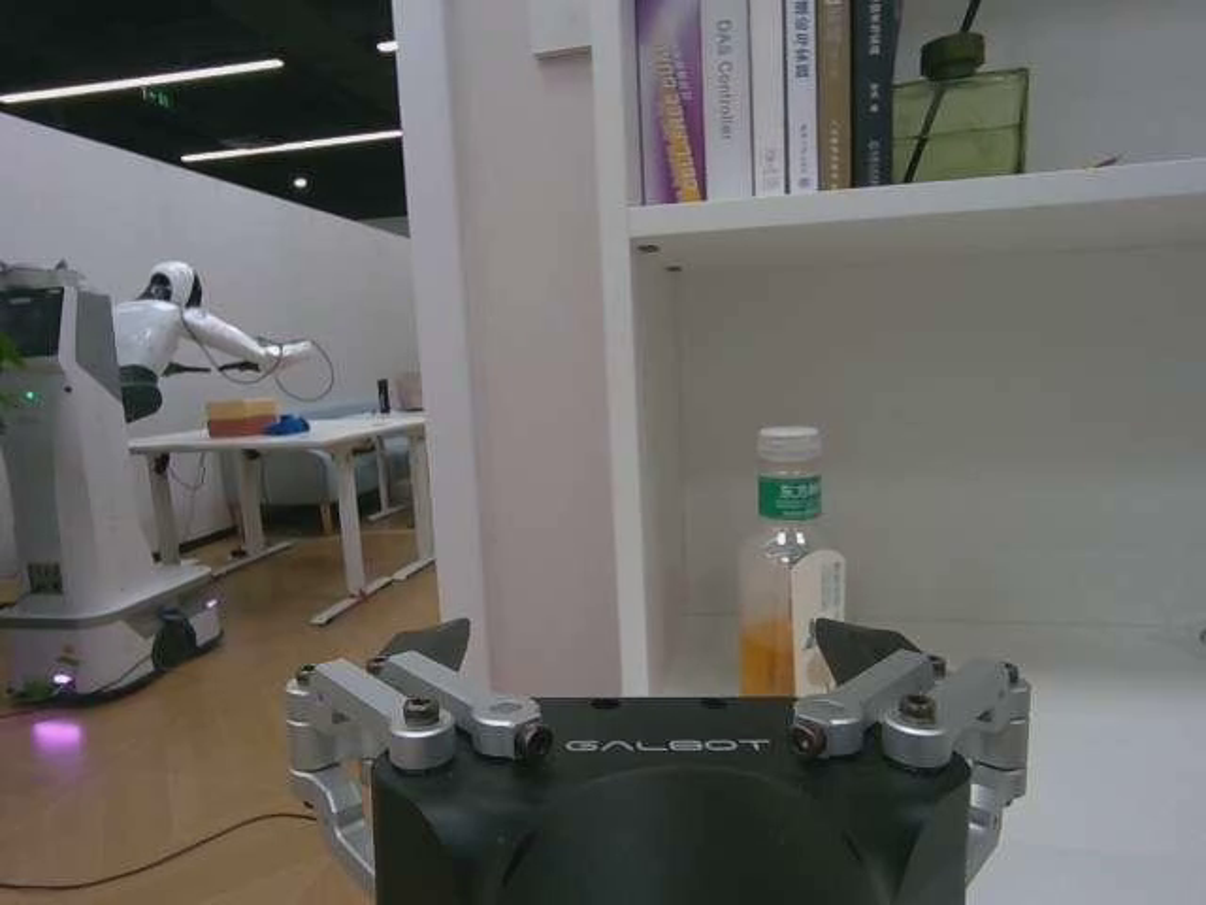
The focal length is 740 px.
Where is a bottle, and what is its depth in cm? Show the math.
Location: (794, 585)
Opposite edges: (741, 560), (843, 560)
Size in the image = 843 - 741 = 102 px
True size ≈ 6.5 cm
Distance = focal length × true size / size in the image = 740 × 6.5 / 102 = 47.2 cm
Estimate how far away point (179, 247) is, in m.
4.431
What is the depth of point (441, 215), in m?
0.720
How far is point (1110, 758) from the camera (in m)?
0.442
